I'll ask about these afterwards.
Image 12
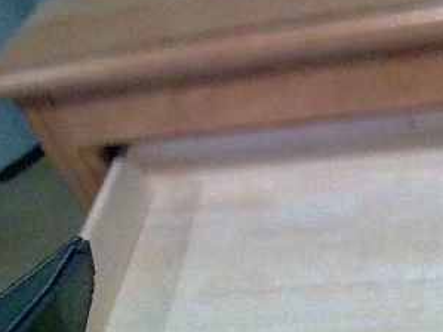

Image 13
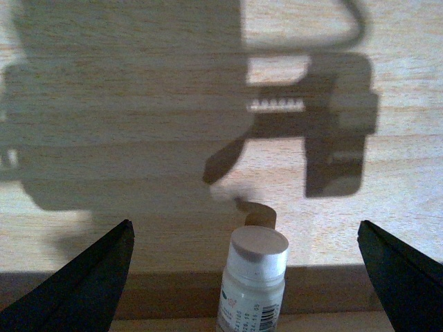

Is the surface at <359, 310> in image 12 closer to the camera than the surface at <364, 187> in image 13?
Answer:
No.
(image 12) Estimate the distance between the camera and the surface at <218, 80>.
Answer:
17.6 inches.
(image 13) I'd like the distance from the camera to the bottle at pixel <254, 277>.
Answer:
4.6 inches.
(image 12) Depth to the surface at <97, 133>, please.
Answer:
20.3 inches.
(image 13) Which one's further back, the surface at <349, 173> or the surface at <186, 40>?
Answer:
The surface at <349, 173>.
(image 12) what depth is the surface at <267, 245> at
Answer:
18.3 inches.
